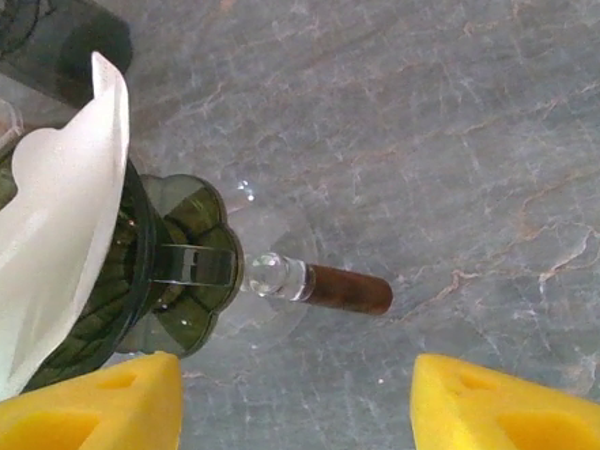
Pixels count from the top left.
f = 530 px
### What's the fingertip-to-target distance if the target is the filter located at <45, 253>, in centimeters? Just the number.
10.4

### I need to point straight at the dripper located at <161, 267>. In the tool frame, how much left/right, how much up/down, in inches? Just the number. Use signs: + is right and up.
(-2.0, -1.6)

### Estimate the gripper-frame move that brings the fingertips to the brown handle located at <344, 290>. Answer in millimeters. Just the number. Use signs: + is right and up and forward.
(25, -100, 156)

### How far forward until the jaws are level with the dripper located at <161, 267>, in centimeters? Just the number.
9.3

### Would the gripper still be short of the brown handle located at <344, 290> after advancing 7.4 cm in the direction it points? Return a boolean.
True

